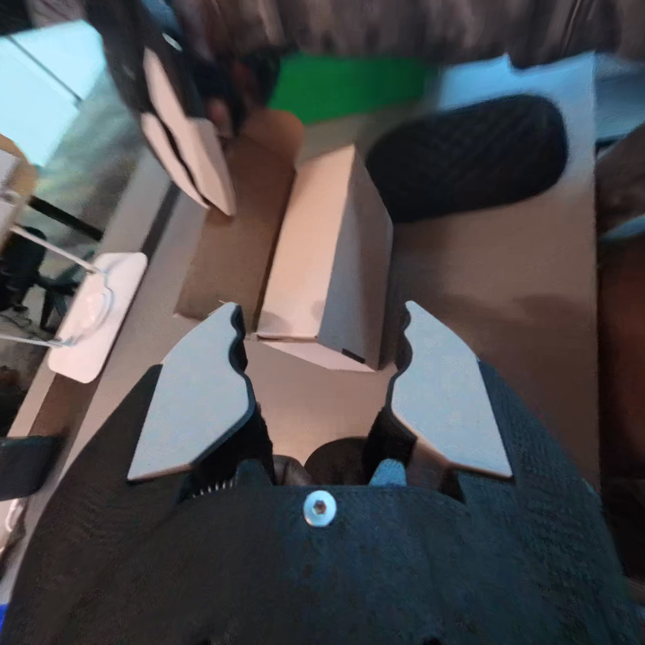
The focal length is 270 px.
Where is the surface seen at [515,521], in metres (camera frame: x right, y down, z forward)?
(0.036, 0.037, 0.051)

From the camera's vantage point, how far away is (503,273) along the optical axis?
0.234m

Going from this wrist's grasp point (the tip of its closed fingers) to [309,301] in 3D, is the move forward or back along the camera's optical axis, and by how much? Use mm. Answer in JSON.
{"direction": "forward", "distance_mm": 30}

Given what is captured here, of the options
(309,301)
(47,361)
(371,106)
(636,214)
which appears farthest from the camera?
(47,361)

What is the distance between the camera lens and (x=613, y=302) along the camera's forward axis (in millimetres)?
202

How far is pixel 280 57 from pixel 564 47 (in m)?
0.210

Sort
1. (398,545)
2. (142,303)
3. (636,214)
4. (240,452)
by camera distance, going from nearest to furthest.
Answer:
1. (398,545)
2. (240,452)
3. (636,214)
4. (142,303)

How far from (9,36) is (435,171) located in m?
0.313

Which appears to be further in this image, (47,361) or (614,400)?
(47,361)

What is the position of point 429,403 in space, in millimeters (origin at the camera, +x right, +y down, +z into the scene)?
(29, 22, 74)

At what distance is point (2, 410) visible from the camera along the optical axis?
4.900 ft

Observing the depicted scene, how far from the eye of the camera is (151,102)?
0.188 m

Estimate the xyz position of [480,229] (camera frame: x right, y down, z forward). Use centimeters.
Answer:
(14.8, -8.7, 25.4)

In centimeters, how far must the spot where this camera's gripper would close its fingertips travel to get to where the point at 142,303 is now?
40.4

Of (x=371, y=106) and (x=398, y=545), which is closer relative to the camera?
(x=398, y=545)

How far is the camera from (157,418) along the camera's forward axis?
7.1cm

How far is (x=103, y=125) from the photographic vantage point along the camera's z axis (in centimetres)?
297.8

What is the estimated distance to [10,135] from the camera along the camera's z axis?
3100mm

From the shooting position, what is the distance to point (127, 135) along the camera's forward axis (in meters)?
2.611

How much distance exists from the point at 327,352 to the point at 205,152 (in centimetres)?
14.7

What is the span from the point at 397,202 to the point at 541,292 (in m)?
0.153

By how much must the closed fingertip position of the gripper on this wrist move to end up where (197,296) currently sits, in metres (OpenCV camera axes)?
(-0.081, -0.007, 0.034)

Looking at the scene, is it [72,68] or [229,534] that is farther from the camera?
[72,68]

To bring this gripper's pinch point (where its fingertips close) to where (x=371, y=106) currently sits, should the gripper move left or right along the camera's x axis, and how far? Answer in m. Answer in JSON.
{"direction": "right", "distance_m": 0.066}

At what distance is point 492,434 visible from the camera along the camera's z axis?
66 millimetres

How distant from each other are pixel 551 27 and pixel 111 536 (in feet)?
1.115

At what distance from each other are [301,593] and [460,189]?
0.301m
